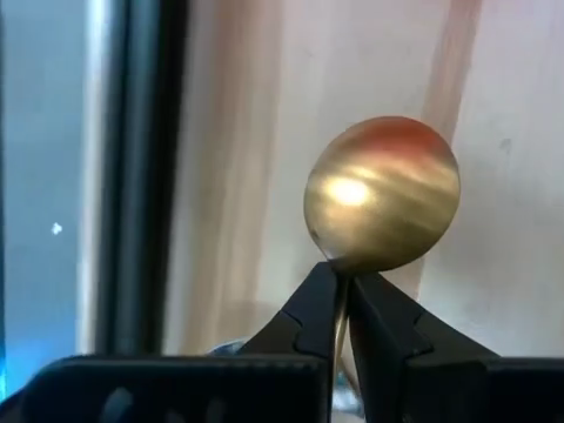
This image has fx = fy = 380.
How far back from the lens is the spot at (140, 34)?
5.4 inches
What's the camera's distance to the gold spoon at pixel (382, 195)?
3.6 inches
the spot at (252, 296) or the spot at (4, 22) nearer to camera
The spot at (252, 296)
